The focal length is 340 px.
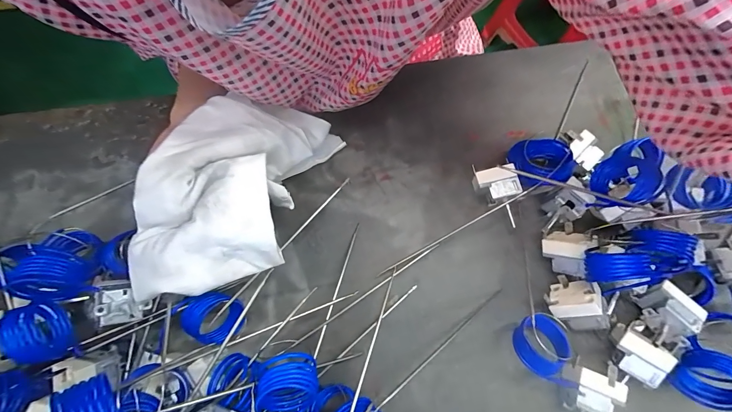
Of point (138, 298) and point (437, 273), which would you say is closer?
point (138, 298)

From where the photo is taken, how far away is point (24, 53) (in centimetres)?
88.5

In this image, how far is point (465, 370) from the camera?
289mm

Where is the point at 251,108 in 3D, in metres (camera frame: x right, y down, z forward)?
(-0.103, -0.087, 0.302)

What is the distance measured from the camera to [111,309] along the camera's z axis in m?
0.246

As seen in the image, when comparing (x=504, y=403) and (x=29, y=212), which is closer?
(x=504, y=403)

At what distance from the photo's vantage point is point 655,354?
259 mm

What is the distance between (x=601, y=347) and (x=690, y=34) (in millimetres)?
248

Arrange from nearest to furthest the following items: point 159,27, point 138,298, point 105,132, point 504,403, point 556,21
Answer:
point 159,27
point 138,298
point 504,403
point 105,132
point 556,21

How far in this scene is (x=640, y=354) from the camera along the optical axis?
0.865ft

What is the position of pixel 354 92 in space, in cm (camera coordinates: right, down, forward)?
(-1.0, -9.5, 28.0)

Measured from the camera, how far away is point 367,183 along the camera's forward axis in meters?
0.342

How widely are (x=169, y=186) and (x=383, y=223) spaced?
0.604 ft

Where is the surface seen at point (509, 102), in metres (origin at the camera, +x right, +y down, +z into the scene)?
(0.160, -0.116, 0.374)

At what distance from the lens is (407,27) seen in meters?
0.198

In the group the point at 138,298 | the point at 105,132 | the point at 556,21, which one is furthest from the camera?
the point at 556,21

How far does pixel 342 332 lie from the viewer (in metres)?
0.303

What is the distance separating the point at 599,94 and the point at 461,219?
22.3 centimetres

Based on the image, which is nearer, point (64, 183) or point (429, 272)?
point (429, 272)

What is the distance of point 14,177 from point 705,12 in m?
0.547

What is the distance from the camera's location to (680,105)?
0.224 meters

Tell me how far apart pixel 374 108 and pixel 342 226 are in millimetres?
133

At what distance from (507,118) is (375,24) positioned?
0.204m
